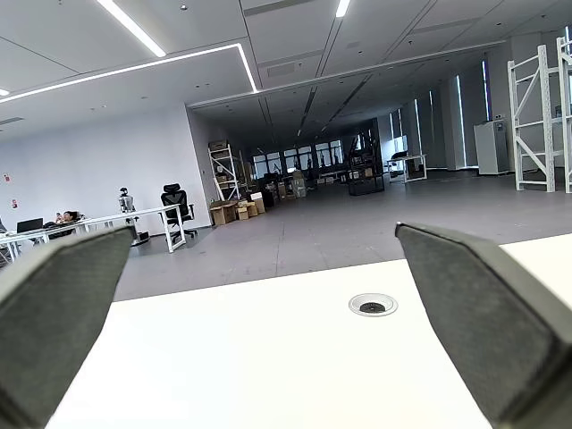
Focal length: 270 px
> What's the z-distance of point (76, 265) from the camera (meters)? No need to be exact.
~0.07 meters
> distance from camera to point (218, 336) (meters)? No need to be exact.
~0.38 meters
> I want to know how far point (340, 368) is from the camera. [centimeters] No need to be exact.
~27 centimeters
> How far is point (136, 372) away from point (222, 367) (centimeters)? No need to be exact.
~11 centimeters
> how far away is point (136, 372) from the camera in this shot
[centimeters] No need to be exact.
~33 centimeters
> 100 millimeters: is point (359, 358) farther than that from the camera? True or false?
true
